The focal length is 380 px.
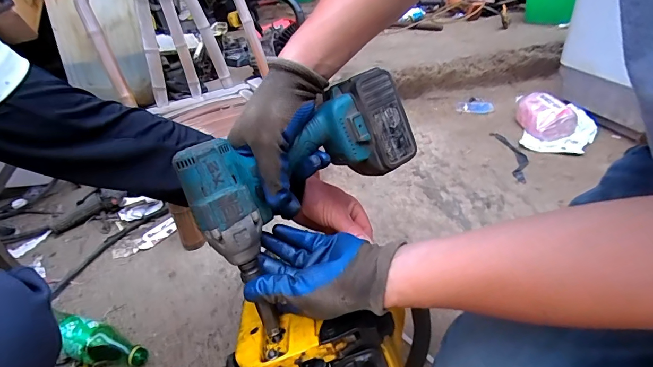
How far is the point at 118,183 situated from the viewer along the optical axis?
0.415 m

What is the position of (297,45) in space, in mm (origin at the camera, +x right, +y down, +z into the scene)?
(-29, -134, 373)

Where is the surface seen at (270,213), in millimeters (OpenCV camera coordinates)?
(-57, 31, 392)

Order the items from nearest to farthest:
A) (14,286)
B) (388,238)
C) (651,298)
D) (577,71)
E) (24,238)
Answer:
(651,298)
(14,286)
(388,238)
(24,238)
(577,71)

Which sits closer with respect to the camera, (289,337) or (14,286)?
(14,286)

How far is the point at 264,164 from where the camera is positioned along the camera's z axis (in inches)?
14.56

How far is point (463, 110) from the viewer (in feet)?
4.013

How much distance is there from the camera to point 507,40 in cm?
149.1

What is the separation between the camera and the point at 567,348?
0.993 ft

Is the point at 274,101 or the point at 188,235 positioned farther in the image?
the point at 188,235

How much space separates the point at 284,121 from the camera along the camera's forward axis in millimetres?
363

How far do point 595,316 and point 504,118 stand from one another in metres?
1.017

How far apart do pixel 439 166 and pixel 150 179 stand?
0.737 m

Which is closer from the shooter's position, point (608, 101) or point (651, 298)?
point (651, 298)

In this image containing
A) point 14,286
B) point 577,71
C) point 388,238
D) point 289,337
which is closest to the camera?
point 14,286

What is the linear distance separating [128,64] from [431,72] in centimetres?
90.3

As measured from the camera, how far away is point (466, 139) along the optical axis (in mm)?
1076

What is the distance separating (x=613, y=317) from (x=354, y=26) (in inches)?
12.65

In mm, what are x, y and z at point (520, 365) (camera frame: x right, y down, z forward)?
(153, 144, 304)

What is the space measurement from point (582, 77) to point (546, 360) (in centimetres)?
99.8

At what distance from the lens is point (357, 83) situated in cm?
40.3

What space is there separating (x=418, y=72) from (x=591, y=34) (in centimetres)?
45.8

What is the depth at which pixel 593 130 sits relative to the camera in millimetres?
1019
